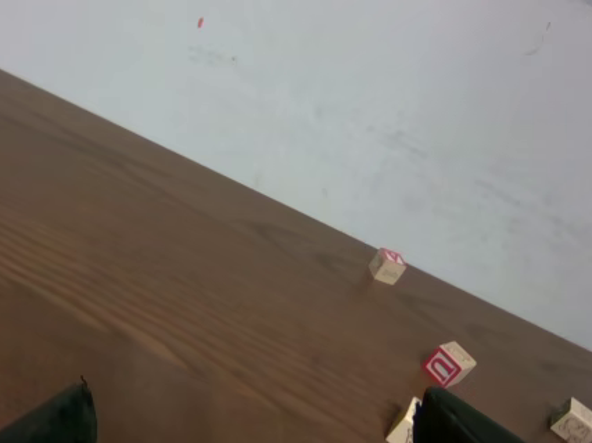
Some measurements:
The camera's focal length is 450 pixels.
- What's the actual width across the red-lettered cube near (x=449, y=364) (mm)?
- Approx. 38 millimeters.
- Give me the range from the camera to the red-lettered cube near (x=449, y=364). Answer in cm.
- Approx. 41.4 centimeters.
